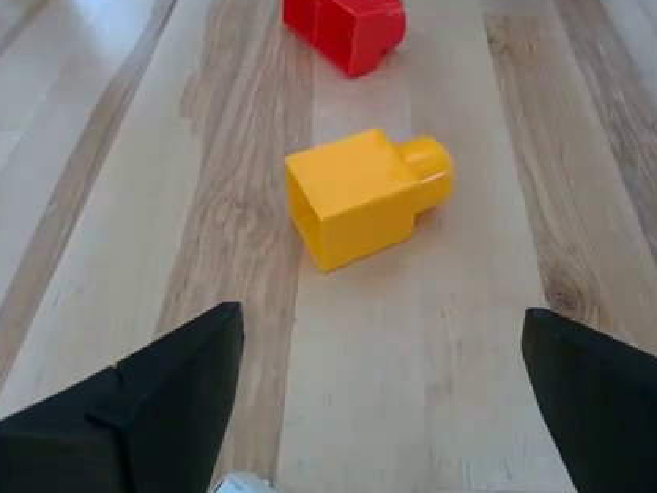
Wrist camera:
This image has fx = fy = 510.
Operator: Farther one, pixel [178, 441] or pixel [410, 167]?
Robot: Pixel [410, 167]
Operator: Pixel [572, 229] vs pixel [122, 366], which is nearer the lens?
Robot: Pixel [122, 366]
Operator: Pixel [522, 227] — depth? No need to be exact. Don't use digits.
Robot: Twenty centimetres
